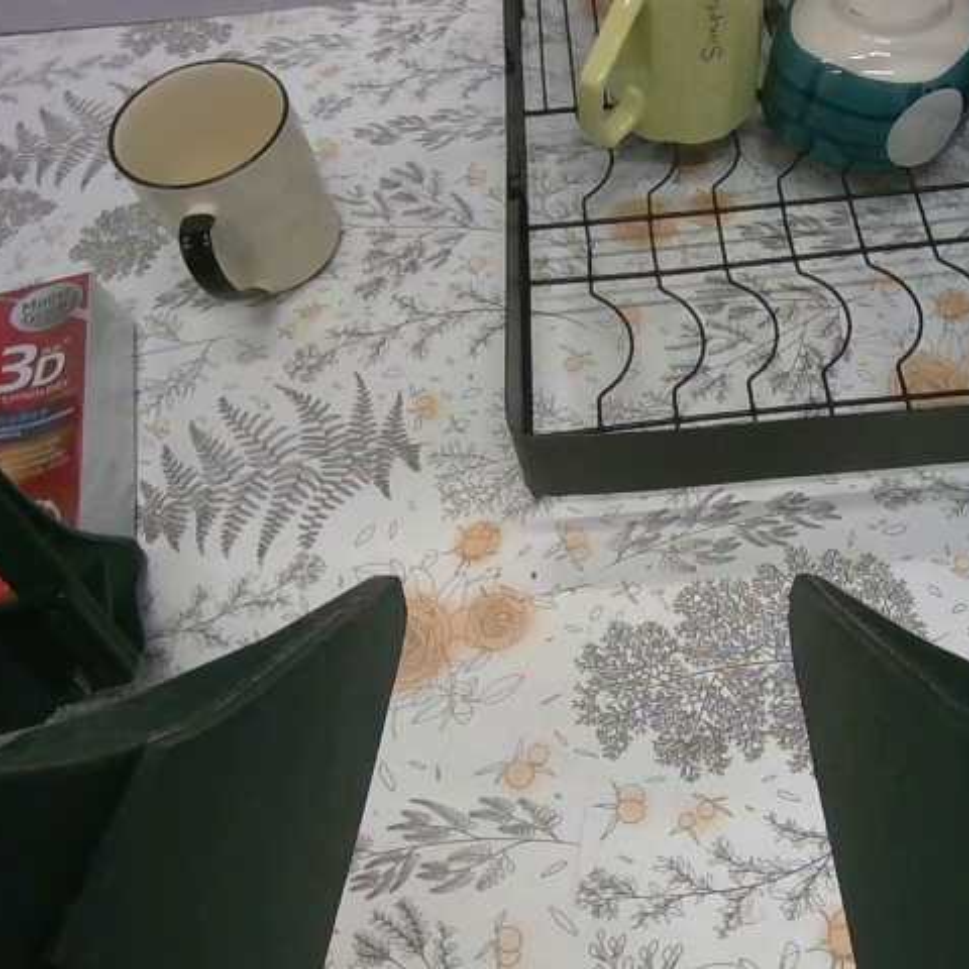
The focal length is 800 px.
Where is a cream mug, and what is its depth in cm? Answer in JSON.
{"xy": [210, 150], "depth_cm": 41.3}
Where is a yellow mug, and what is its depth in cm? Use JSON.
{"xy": [673, 59], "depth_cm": 39.6}
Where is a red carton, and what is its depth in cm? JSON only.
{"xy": [55, 378], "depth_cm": 38.1}
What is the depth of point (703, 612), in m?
0.35
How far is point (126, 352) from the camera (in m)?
0.42
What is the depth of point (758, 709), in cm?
33.2
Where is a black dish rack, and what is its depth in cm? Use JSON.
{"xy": [735, 311], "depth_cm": 41.3}
